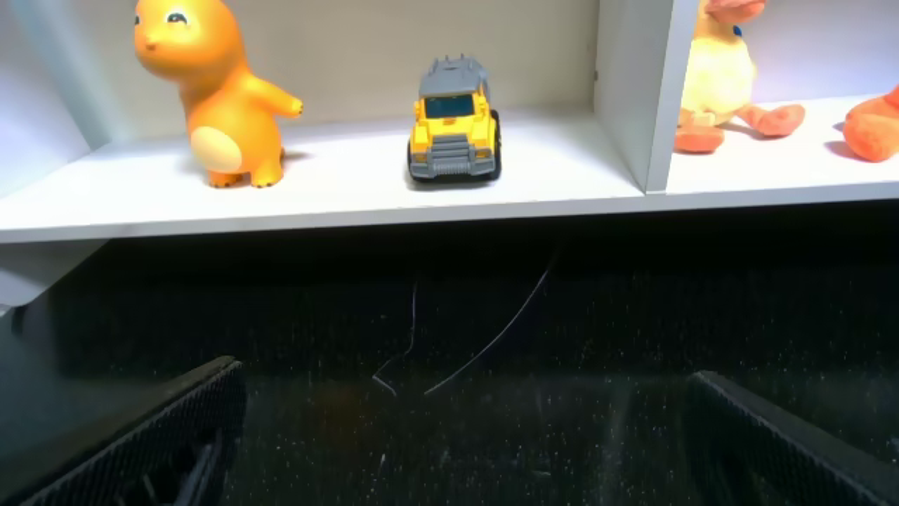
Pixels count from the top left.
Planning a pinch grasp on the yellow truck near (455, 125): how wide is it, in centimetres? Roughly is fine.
Just about 6 centimetres.
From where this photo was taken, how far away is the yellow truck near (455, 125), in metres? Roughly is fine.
Depth: 0.30 metres.
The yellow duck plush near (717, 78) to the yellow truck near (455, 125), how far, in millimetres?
Around 204 millimetres, point to point.
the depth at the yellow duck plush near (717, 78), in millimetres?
Somewhere near 334 millimetres.
